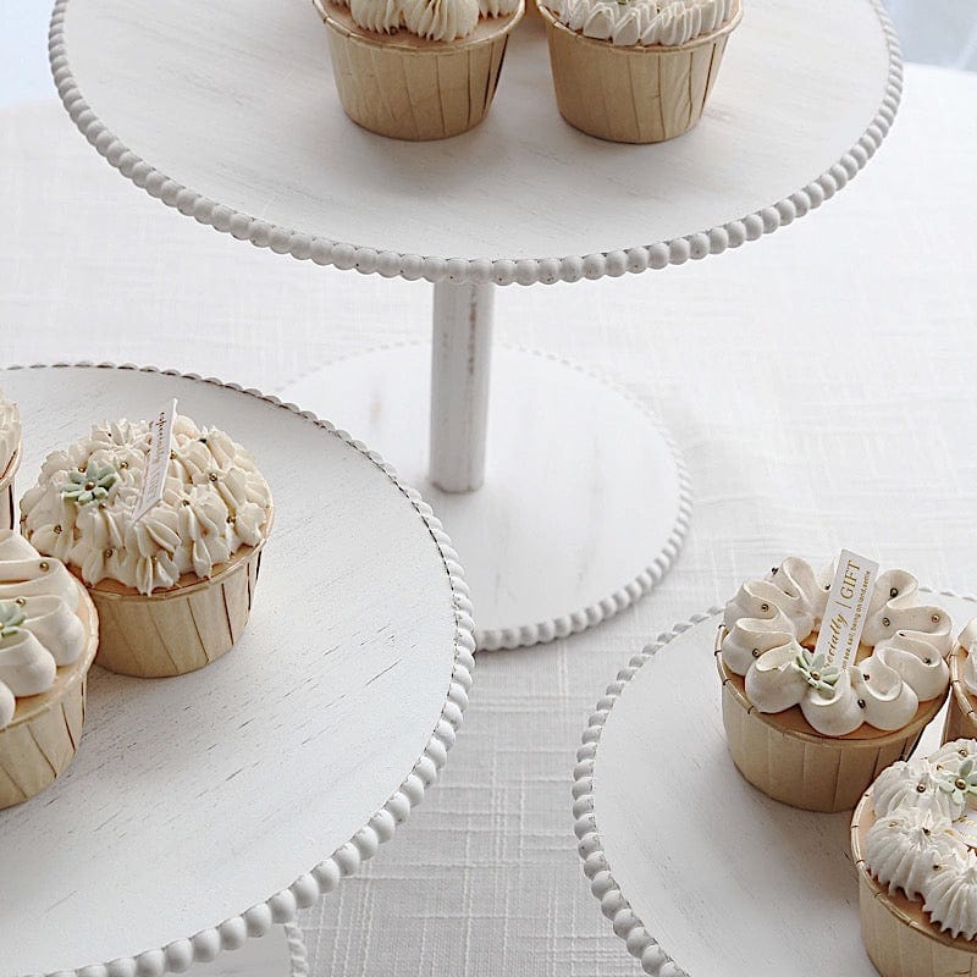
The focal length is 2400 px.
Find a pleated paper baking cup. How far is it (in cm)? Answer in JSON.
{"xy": [809, 751], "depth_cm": 67.5}
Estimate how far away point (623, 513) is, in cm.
97.8
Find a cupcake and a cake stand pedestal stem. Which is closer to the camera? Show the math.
Cupcake: pixel (163, 551), depth: about 66.1 cm
Cake stand pedestal stem: pixel (461, 385), depth: about 93.1 cm
Compare the depths: 66.1 < 93.1
Closer: cupcake
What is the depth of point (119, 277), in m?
1.10
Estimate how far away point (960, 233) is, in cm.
115.2
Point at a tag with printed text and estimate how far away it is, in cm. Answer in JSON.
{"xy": [156, 462], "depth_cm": 67.3}
